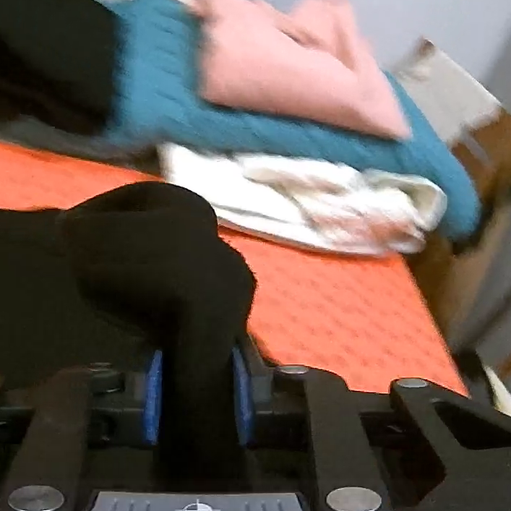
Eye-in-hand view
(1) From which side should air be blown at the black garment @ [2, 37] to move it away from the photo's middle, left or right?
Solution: right
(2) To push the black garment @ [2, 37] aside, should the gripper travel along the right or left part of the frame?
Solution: left
